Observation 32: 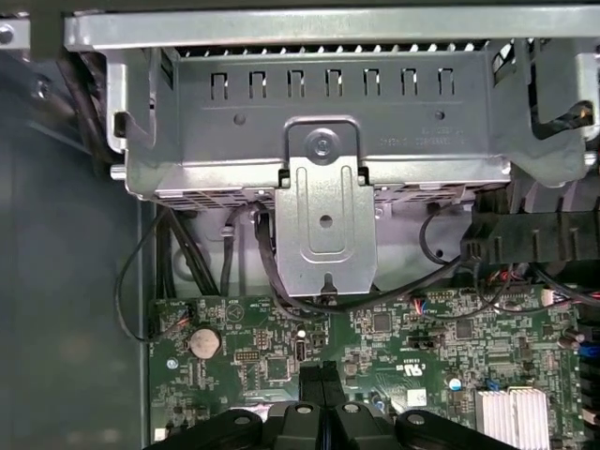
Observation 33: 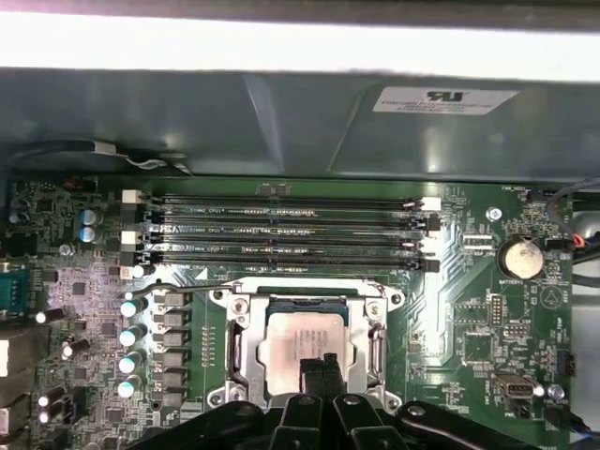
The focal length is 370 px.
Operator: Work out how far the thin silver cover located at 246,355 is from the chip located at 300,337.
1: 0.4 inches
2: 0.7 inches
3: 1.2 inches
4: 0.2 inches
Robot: 3: 1.2 inches
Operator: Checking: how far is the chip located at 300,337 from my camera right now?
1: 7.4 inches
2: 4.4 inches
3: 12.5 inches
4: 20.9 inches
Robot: 1: 7.4 inches
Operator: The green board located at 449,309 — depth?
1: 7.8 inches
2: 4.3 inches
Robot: 1: 7.8 inches
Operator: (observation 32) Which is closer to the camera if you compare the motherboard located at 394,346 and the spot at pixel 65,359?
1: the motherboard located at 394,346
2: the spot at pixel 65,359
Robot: 2: the spot at pixel 65,359
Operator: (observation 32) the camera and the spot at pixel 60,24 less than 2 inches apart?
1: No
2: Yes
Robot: 1: No
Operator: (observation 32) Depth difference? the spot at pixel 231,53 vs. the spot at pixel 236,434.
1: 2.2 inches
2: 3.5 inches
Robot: 2: 3.5 inches
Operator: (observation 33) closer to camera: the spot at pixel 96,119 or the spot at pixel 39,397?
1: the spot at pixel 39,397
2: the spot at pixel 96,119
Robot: 2: the spot at pixel 96,119
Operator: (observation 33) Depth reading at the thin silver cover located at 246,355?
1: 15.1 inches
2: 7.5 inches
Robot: 2: 7.5 inches
